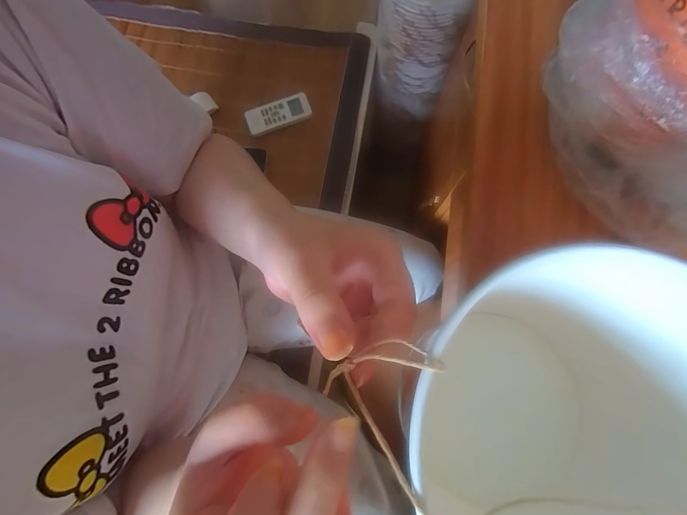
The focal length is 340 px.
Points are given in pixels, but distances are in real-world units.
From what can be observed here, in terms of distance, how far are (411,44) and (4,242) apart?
2.244ft

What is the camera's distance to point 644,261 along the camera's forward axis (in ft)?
0.474

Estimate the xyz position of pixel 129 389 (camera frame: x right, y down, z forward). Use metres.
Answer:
(-0.171, 0.105, 0.272)

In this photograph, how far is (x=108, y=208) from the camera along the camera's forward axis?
240 mm

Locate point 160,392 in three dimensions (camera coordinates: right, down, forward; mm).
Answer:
(-164, 121, 304)

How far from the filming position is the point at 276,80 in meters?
0.722

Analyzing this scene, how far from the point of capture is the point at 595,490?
0.171 m

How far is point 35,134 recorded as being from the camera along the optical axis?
191 millimetres

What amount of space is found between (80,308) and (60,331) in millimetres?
19

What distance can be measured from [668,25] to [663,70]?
2.4cm

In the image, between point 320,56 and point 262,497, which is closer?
point 262,497

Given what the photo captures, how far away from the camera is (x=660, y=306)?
16.1cm

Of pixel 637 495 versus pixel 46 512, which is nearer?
pixel 637 495

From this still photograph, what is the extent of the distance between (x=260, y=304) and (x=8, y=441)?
0.284 metres

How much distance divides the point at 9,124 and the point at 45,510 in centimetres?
22.5

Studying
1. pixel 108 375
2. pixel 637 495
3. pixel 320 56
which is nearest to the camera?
pixel 637 495

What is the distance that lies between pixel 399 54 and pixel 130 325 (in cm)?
67.4

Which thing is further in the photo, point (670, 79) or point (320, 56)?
point (320, 56)

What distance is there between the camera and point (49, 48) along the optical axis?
0.622 ft

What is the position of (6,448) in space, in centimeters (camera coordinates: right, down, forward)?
(-19.2, 10.9, 19.3)

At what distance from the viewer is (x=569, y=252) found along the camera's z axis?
0.467 ft

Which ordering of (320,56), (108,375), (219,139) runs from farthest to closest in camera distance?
(320,56) > (219,139) > (108,375)

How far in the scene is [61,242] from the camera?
0.219m
